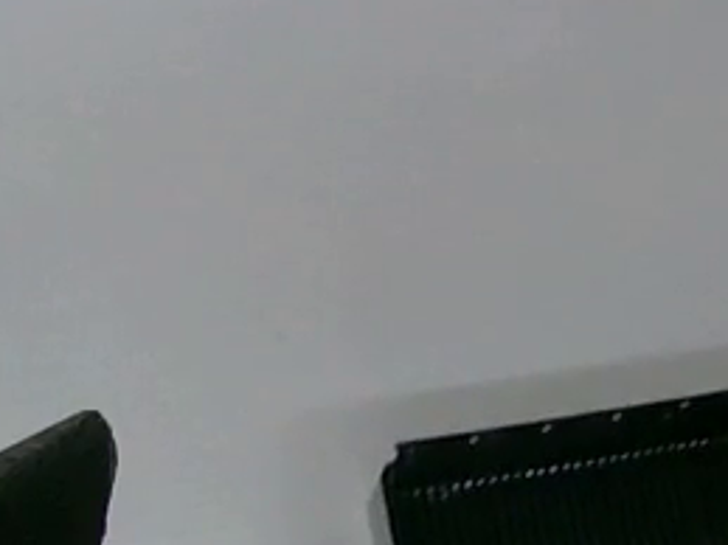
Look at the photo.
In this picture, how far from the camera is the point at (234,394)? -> 429 millimetres
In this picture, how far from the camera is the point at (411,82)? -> 484 millimetres
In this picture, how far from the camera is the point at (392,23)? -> 493 millimetres
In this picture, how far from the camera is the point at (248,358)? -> 435 millimetres
